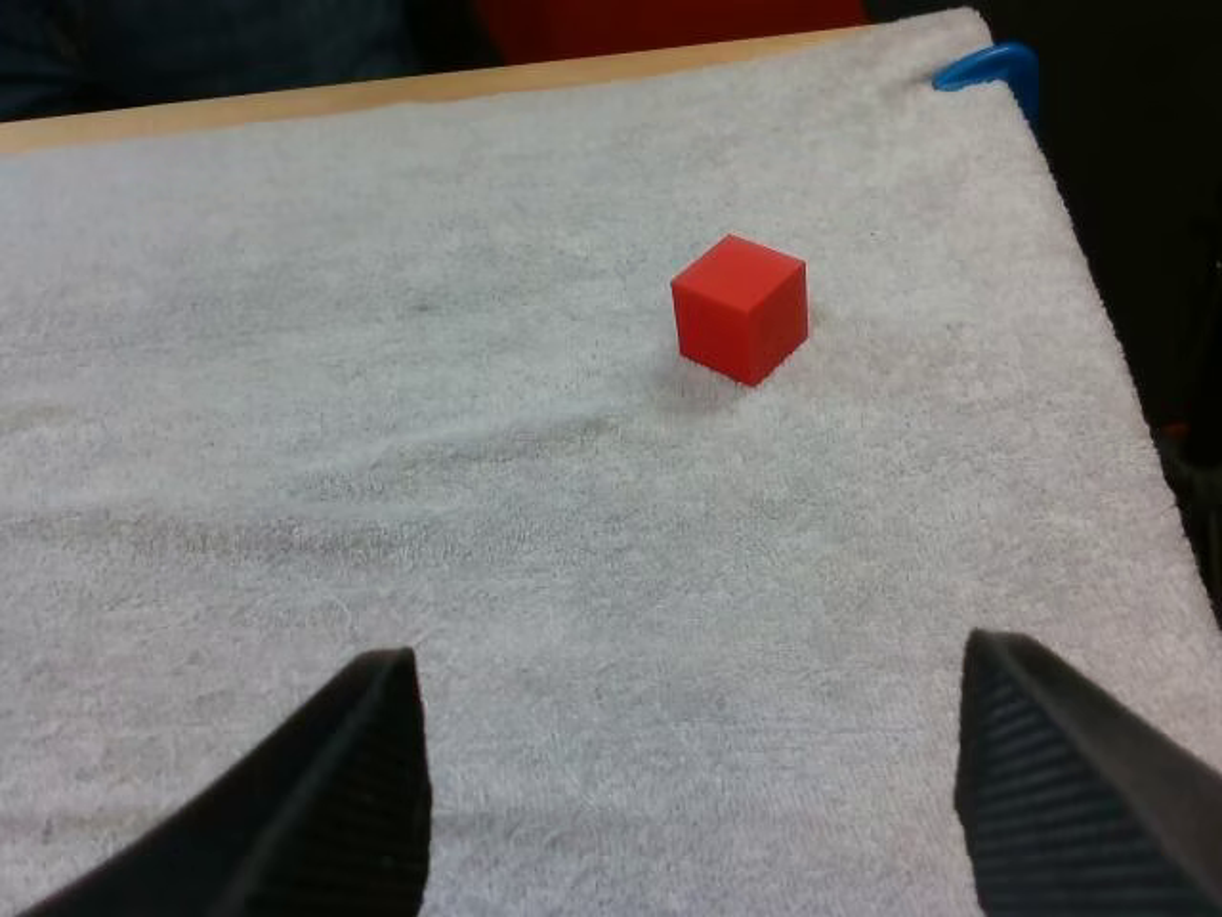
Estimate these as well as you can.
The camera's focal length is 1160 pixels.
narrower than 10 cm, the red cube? yes
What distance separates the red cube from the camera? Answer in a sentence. The camera is separated from the red cube by 45.2 cm.
